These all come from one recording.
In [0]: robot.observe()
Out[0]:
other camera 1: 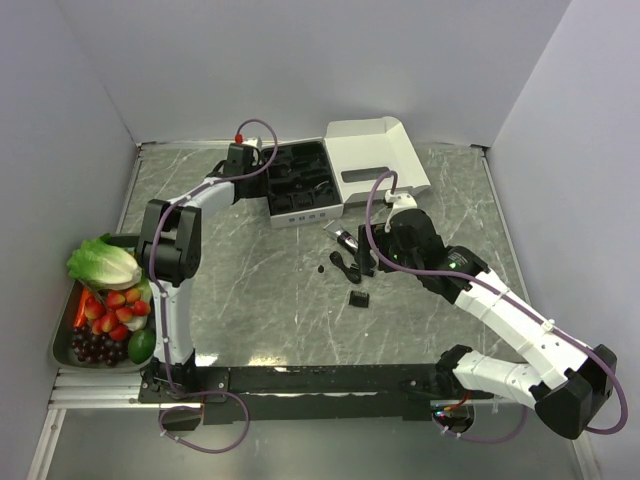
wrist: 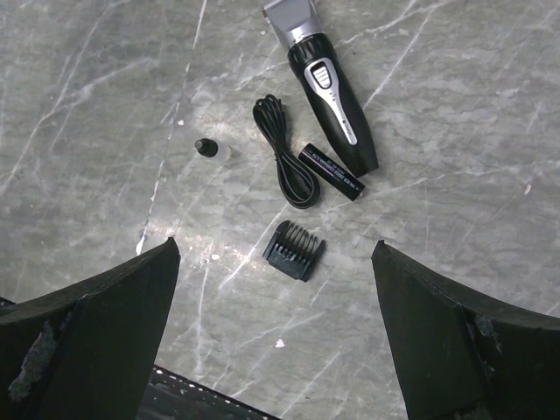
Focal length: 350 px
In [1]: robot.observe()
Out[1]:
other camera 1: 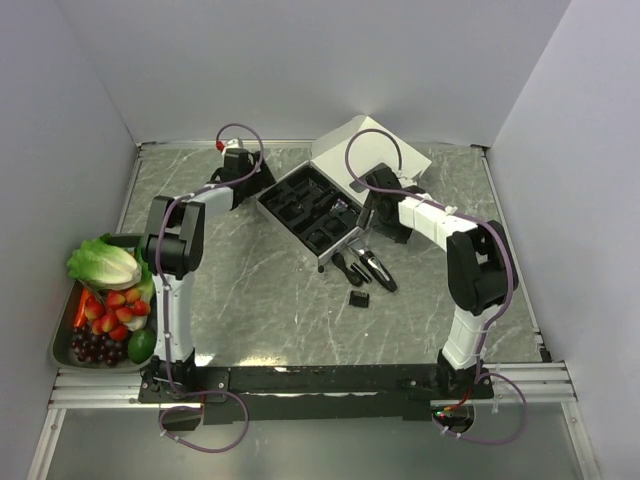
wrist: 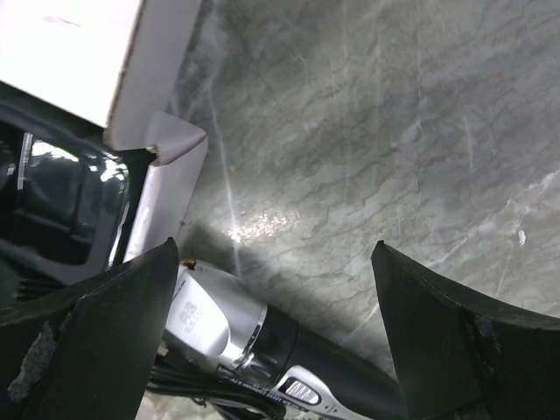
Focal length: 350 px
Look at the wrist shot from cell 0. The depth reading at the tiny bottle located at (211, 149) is 305 mm.
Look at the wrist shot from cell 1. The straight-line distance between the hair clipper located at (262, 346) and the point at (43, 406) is 120 mm.
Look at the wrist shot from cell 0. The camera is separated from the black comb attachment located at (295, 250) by 322 mm.
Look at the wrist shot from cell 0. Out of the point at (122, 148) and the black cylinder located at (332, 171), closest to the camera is the black cylinder located at (332, 171).
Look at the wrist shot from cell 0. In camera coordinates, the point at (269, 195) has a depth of 336 mm.
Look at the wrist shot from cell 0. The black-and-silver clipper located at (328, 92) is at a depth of 283 mm.
